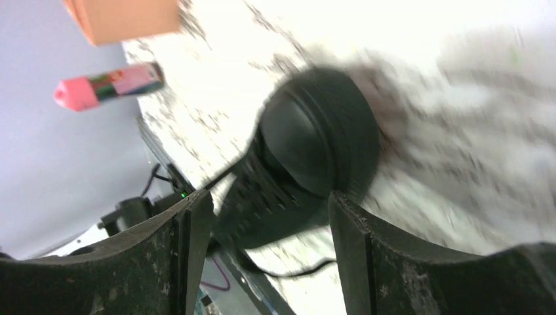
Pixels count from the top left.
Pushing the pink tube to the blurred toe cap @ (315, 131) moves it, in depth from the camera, closer
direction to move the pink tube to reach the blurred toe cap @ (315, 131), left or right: right
